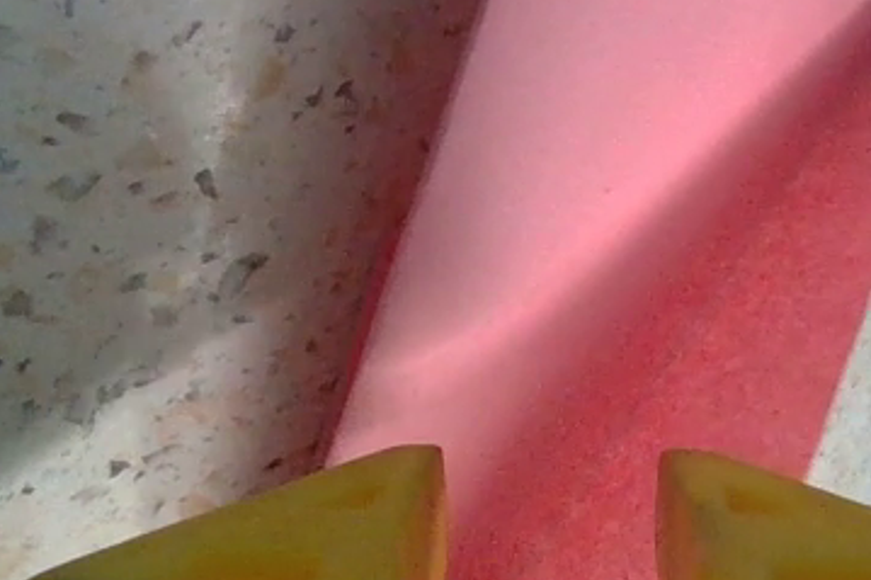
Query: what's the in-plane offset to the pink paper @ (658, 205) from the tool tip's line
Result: 0.6 in to the right and 0.4 in up
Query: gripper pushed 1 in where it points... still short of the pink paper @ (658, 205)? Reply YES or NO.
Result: YES
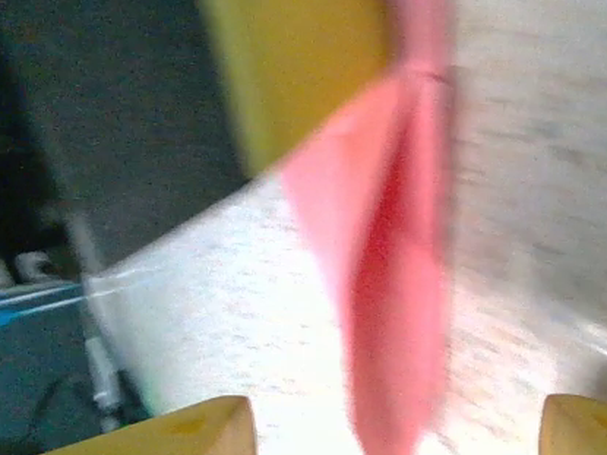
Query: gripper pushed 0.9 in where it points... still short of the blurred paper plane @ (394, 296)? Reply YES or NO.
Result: YES
